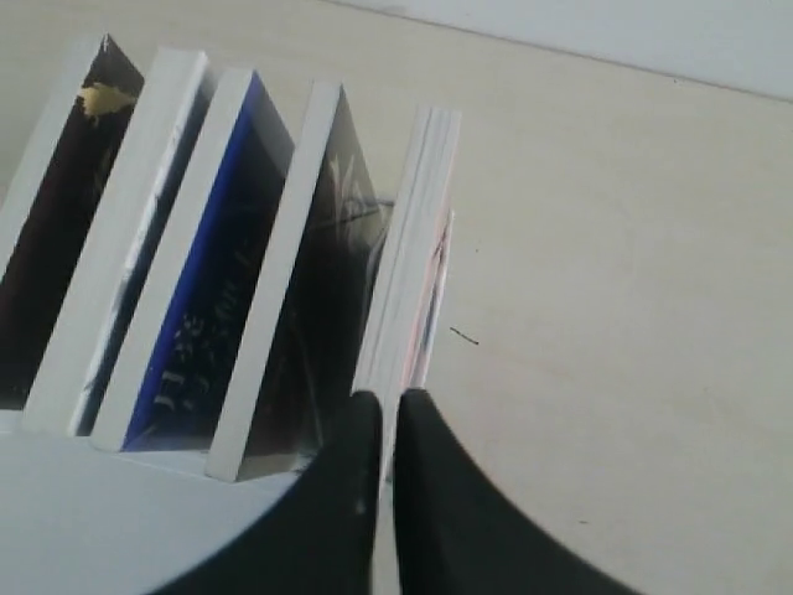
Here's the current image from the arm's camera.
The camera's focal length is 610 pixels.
Query: Robot, how far forward along the approach axis is the blue book seen at <205, 291> from your fingertips? Use cm. Reply in plain English.
Result: 11.4 cm ahead.
Query: Looking at the image, is the blue book seen at <205, 291> situated on the gripper's left or right? Reply in plain English.
Result: The blue book seen at <205, 291>? left.
